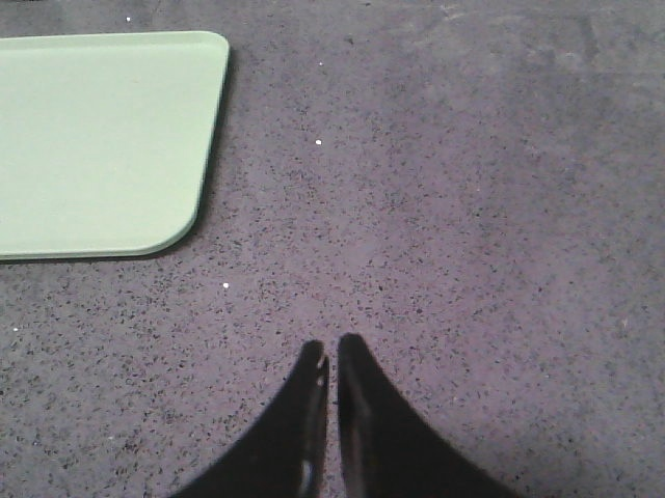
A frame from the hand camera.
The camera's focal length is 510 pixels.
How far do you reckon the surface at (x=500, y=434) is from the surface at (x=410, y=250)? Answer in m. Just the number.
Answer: 0.12
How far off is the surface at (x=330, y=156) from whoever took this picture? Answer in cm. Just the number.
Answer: 39
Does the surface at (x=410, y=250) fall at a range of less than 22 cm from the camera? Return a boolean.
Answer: False
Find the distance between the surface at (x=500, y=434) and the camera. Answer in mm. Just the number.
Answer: 254
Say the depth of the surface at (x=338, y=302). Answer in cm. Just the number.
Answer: 30
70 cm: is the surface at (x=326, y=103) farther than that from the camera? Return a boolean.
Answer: False
